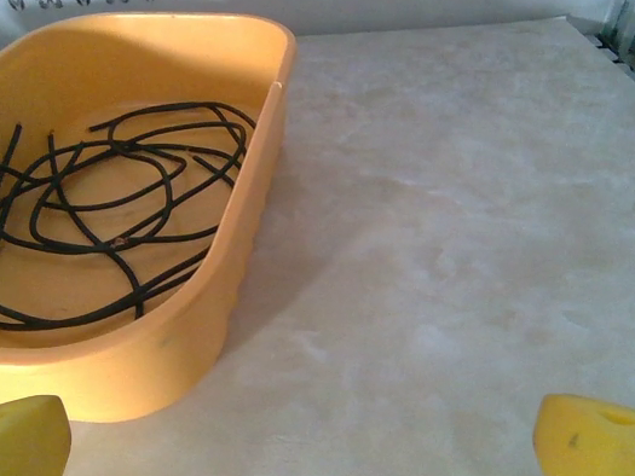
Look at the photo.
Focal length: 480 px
Q: how far away is the orange tub at (198, 331) from the camera in this shot
Measure in millimetres. Use a full sentence.
A: The orange tub at (198, 331) has a depth from the camera of 158 millimetres.
Q: How far is the spot at pixel (477, 87) located from the orange tub at (198, 331)? Measure in millimetres. Use a full sentence.
A: Between the spot at pixel (477, 87) and the orange tub at (198, 331), the distance is 283 millimetres.
Q: the spot at pixel (65, 215) vs the spot at pixel (171, 64), which is further away
Use a full sentence.
A: Of the spot at pixel (65, 215) and the spot at pixel (171, 64), the more distant from the viewpoint is the spot at pixel (171, 64).
Q: How far does the spot at pixel (477, 87) lie from the point of view of this shot? Measure in millimetres. Use a full sentence.
A: In camera coordinates, the spot at pixel (477, 87) has a depth of 348 millimetres.
Q: Estimate depth: the spot at pixel (296, 359). Measure in millimetres. Use a full sentence.
A: In this image, the depth of the spot at pixel (296, 359) is roughly 193 millimetres.
Q: Tell me how far into the scene the spot at pixel (156, 24) sits, measured from the camera. Measure in millimetres. Use a full sentence.
A: The range from the camera to the spot at pixel (156, 24) is 292 millimetres.
Q: So how far is the spot at pixel (173, 58) from the spot at pixel (79, 129)? Measure in millimetres. Use a full sentence.
A: The estimated distance from the spot at pixel (79, 129) to the spot at pixel (173, 58) is 79 millimetres.
Q: what is distance of the spot at pixel (173, 58) to the camera
Measure in millimetres. Use a full sentence.
A: The z-distance from the camera to the spot at pixel (173, 58) is 307 millimetres.
